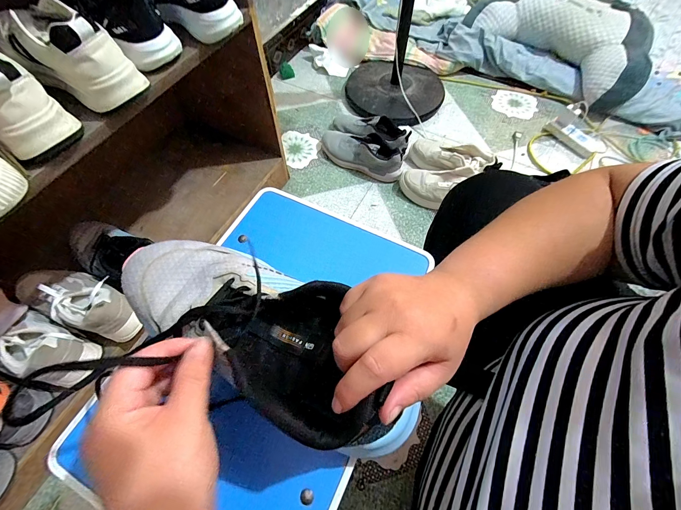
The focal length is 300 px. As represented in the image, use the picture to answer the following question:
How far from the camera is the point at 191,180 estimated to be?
858 millimetres

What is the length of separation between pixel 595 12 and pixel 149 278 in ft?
4.905

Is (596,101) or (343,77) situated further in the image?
(343,77)

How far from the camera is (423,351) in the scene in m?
0.181

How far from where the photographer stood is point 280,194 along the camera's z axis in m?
0.397

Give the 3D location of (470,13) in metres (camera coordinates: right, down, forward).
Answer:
(0.520, -0.966, 1.215)

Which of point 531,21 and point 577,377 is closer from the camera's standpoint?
point 577,377

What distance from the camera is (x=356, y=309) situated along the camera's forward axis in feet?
0.679

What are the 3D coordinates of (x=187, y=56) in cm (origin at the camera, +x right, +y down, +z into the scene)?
(-25.3, -32.8, 50.1)

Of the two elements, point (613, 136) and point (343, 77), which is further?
point (343, 77)

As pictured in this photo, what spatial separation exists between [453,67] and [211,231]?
43.88 inches

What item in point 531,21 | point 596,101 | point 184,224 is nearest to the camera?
point 184,224

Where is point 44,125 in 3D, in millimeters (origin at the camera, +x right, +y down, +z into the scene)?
(-356, -156, 366)

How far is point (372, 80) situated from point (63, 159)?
1.060 metres

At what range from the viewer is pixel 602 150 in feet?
3.262

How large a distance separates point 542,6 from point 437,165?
752 millimetres

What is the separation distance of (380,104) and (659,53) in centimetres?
103.2

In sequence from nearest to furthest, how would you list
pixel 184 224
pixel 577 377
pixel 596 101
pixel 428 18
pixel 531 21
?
pixel 577 377
pixel 184 224
pixel 596 101
pixel 531 21
pixel 428 18

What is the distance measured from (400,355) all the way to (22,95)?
49.3cm

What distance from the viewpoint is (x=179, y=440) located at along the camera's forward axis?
16.5 cm

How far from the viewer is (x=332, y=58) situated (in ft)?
4.069

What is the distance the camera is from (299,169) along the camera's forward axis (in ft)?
3.313

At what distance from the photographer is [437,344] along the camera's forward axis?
0.610ft
